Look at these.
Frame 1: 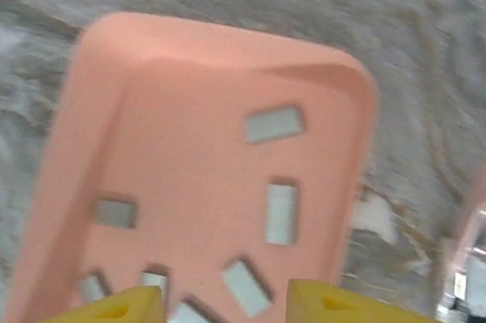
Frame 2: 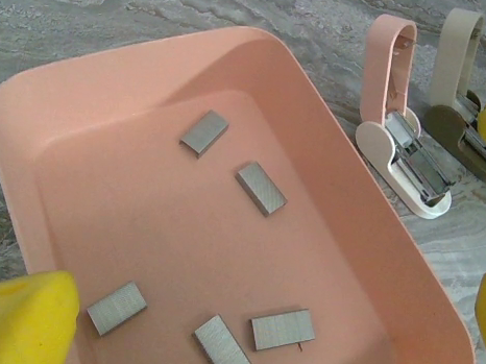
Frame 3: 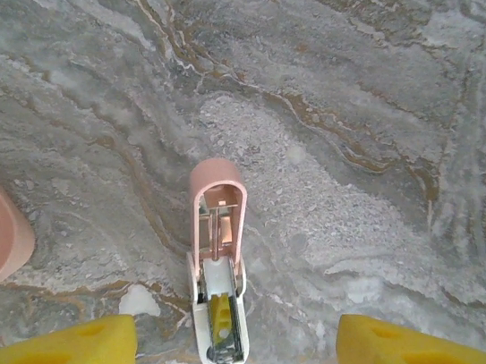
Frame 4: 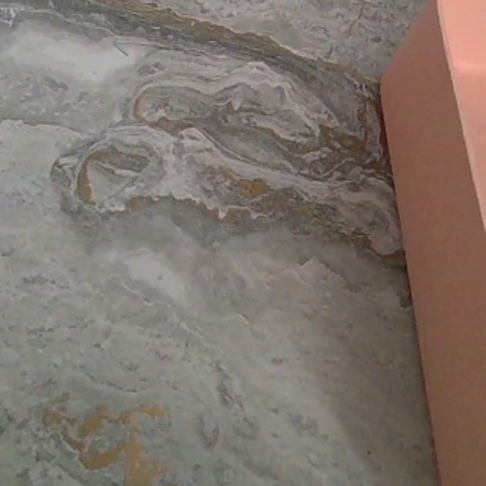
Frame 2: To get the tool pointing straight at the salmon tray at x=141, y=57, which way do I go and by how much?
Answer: left by 2.4 in, then up by 1.1 in
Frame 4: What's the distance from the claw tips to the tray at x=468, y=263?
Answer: 2.5 in
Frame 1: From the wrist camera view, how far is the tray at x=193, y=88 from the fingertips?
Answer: 6.3 in
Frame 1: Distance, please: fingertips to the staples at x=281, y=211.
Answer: 5.1 in
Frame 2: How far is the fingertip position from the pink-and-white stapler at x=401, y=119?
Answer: 6.4 in
